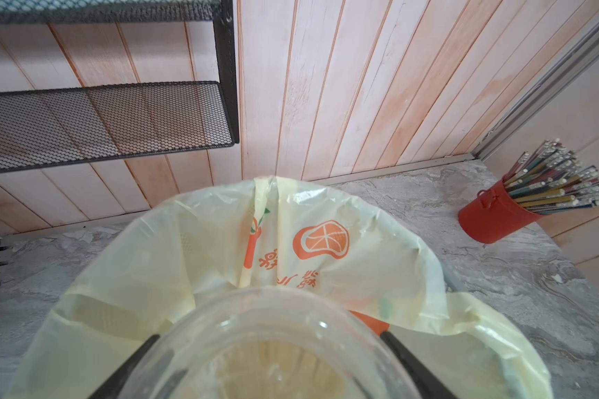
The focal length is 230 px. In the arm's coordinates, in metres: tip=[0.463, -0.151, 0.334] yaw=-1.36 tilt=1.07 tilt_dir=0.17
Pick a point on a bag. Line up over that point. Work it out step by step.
Bag: pixel (325, 252)
Spot straight below the gripper: (257, 372)
Gap right in the image ≈ 0.056 m
Gap up in the image ≈ 0.083 m
Image right, in the arm's axes = (cos(yaw), sin(yaw)) = (cos(-1.36), sin(-1.36)) = (0.209, -0.978)
Image up, in the arm's axes = (-sin(yaw), cos(yaw)) = (0.978, 0.209)
Move = gap right × image right + gap up × image up = 0.056 × (0.209, -0.978) + 0.083 × (0.978, 0.209) = (0.093, -0.037) m
New position = tip + move = (0.463, -0.151) + (0.093, -0.037) = (0.556, -0.188) m
Length of the move = √(0.093² + (-0.037)²) = 0.100 m
Lined up before moving (within 0.02 m)? 0.100 ≥ 0.02, so no
